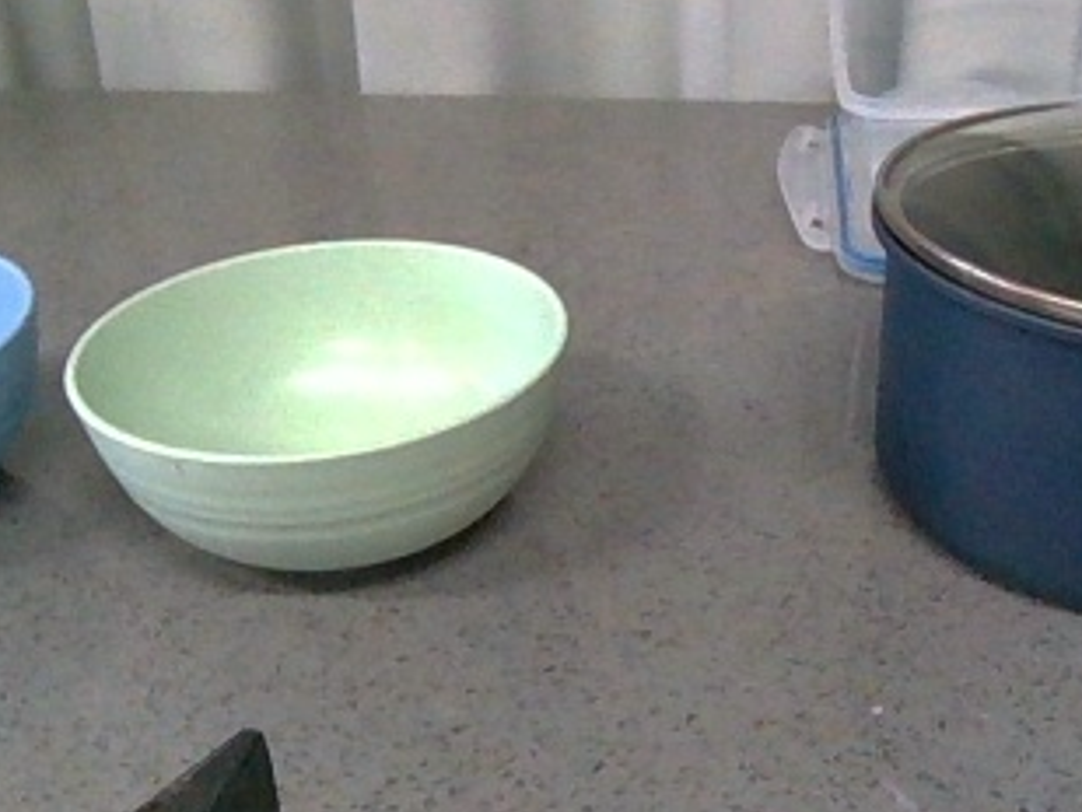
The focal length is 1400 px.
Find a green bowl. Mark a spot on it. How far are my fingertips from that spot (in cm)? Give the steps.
Where the fingertips would meet: pixel (818, 771), depth ≈ 10.0 cm
Green bowl: pixel (313, 404), depth ≈ 43.8 cm
Forward = object depth − fingertip depth = 43.8 − 10.0 = 33.8 cm
Right of the fingertips ≈ -13.2 cm
Down from the fingertips ≈ -3.9 cm
Total distance = √(forward² + right² + down²) = √(33.8² + (-13.2)² + (-3.9)²) = 36.5 cm
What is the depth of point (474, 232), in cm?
60.5
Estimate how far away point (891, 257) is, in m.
0.378
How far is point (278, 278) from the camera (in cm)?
43.4
